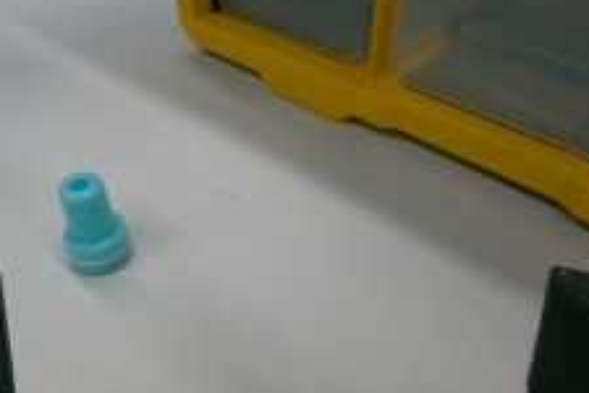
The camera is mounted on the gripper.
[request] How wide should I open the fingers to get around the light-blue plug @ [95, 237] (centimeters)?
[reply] 2 centimeters.
